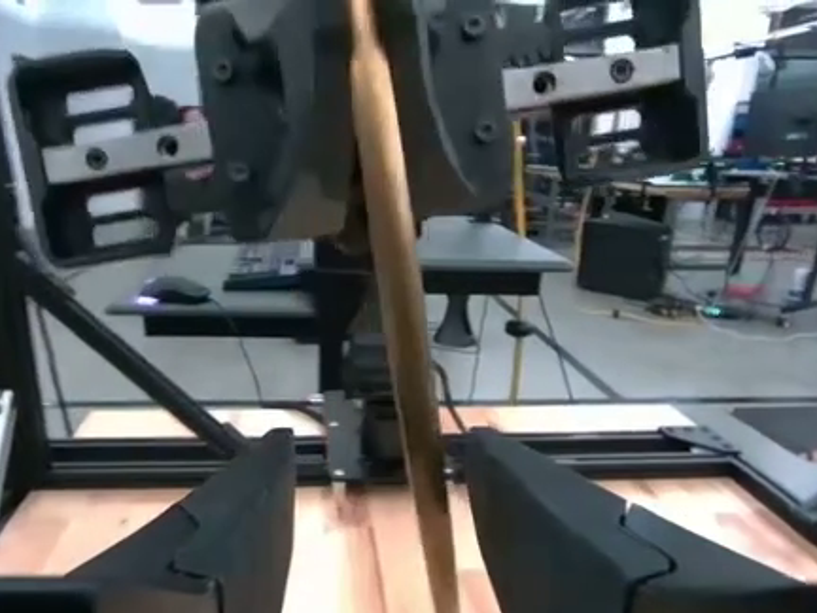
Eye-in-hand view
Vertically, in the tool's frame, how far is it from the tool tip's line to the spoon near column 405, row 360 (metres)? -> up 0.017 m
